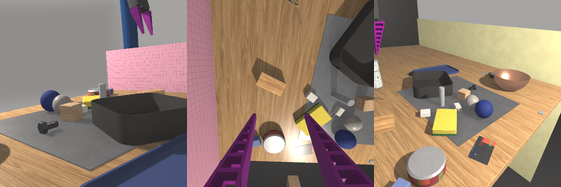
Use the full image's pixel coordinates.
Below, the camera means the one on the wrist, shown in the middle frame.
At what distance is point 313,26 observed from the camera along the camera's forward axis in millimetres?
304

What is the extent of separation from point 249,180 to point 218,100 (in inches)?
75.20

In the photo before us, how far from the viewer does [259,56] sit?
0.309 meters

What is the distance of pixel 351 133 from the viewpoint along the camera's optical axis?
37.7 cm

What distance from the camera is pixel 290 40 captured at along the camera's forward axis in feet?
1.007

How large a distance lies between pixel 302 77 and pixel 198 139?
351 mm

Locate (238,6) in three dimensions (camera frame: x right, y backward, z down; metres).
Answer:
(-0.115, -0.267, -0.235)

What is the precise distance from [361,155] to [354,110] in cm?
23.9

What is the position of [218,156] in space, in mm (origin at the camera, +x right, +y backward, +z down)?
(-247, -384, 247)

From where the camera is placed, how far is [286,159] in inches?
17.25

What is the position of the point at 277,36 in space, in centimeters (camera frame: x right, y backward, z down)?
(-1.1, -29.9, -16.8)

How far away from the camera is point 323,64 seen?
1.105 feet

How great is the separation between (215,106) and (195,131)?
107 mm

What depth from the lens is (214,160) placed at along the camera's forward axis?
0.359 m

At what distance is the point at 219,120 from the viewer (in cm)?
35.3

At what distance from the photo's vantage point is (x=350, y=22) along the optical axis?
312 mm
